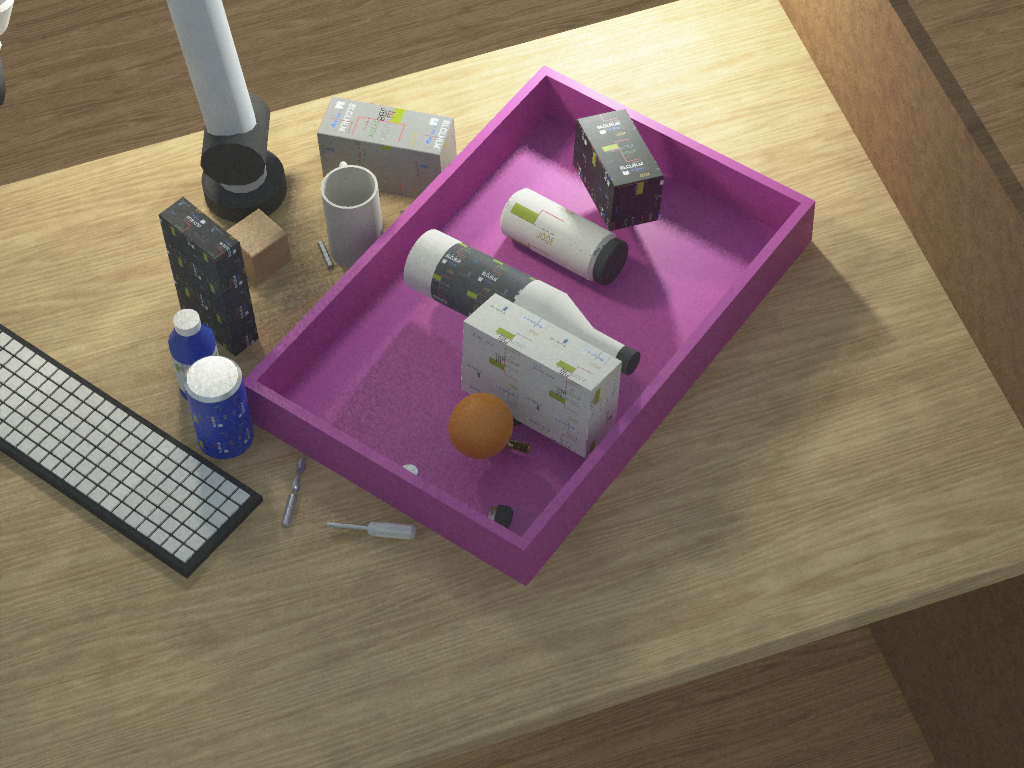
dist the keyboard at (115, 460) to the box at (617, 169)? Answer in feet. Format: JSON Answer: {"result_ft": 2.2}
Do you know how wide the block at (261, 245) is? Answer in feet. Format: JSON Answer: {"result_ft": 0.2}
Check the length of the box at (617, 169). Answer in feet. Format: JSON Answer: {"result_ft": 0.5}
